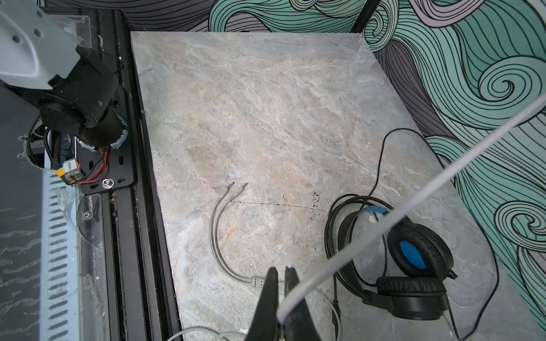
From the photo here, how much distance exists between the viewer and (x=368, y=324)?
1.151 feet

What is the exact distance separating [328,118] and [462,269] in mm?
462

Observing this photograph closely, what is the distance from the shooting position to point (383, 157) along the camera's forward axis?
51.1cm

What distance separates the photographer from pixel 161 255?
1.011 feet

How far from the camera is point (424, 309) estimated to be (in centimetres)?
29.3

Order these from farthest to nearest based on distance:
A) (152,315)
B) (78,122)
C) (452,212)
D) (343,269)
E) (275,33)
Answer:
(275,33) > (452,212) > (343,269) > (152,315) > (78,122)

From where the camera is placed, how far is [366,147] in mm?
508

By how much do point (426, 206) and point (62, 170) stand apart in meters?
0.742

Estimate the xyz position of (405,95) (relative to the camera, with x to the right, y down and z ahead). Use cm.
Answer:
(41.2, -22.5, 63.3)

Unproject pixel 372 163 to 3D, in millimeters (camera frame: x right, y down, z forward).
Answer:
(234, -10, 493)

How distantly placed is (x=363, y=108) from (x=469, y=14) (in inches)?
11.93

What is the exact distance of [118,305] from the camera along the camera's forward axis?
0.894 feet

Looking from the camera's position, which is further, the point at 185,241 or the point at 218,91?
the point at 218,91

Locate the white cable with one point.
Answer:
(424, 192)

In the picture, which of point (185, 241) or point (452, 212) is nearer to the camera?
point (185, 241)

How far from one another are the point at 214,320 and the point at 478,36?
2.593ft

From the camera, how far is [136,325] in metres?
0.268

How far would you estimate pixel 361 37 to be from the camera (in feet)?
2.287
